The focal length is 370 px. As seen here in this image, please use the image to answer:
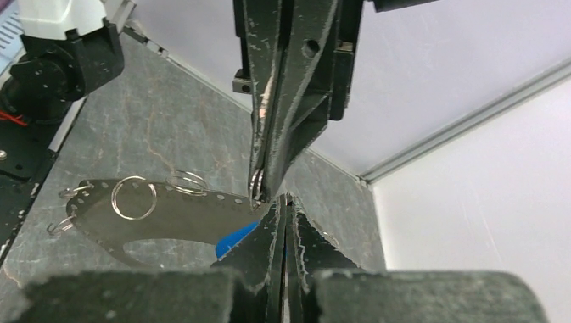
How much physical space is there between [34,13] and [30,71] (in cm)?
5.8

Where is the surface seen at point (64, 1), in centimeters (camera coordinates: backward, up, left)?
(-33.8, 14.8, 20.3)

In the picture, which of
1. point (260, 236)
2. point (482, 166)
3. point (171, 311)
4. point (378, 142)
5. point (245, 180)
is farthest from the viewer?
point (378, 142)

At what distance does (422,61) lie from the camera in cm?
76.2

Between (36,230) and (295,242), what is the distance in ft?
1.319

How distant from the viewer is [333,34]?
0.199m

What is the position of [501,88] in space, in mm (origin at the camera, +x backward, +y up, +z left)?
(-812, 164, -486)

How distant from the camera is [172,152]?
1.875 ft

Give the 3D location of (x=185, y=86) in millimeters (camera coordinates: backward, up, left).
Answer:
(-666, 137, 181)

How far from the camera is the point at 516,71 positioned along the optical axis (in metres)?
0.778

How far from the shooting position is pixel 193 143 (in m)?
0.612

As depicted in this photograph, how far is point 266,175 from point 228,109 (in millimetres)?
554

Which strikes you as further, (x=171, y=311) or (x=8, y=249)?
(x=8, y=249)

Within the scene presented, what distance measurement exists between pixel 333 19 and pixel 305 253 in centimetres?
14.4

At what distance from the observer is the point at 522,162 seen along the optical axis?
764 mm

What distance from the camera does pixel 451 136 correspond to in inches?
35.48

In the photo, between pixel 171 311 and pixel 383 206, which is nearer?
pixel 171 311

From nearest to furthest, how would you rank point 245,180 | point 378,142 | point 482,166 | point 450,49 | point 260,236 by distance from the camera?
point 260,236, point 245,180, point 450,49, point 482,166, point 378,142

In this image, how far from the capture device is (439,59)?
29.87 inches

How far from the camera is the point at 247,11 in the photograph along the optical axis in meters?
0.188

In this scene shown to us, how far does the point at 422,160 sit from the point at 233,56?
1.794 feet

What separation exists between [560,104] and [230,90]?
0.691 metres

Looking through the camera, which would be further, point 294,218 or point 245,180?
point 245,180
